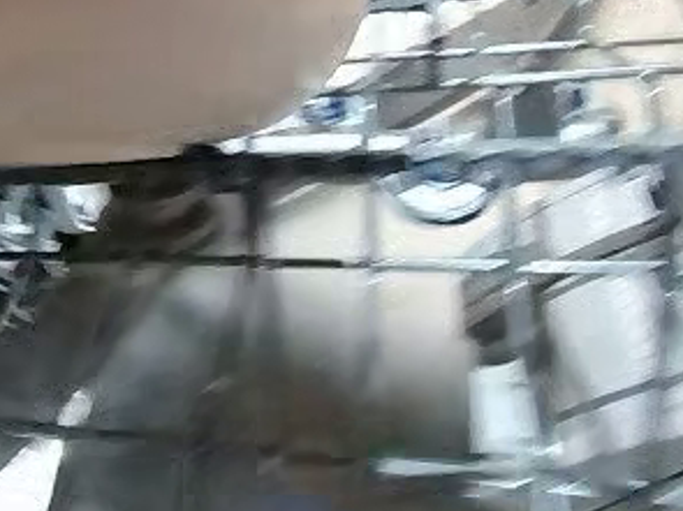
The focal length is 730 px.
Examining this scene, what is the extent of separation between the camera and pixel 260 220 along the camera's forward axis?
131mm

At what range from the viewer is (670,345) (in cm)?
13.7

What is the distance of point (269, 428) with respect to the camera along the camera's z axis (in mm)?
114

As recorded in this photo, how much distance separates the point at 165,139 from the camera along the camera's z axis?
0.294ft

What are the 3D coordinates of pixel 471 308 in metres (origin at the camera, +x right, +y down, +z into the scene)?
(0.019, 0.008, 0.125)

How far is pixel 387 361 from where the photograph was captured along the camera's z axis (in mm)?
120

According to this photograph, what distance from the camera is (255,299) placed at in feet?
0.414

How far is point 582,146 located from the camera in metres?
0.127

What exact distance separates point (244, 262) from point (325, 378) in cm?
2.4

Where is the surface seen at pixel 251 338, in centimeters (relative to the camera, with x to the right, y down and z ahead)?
(-1.5, 1.4, 12.2)

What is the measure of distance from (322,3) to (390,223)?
0.176ft

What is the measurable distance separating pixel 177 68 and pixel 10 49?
19mm

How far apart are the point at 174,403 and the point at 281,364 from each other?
0.018 metres

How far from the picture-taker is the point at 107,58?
0.075 meters

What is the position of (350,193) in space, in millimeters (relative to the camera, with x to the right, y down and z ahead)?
(2, -11, 135)

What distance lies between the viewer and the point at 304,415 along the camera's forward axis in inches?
4.54
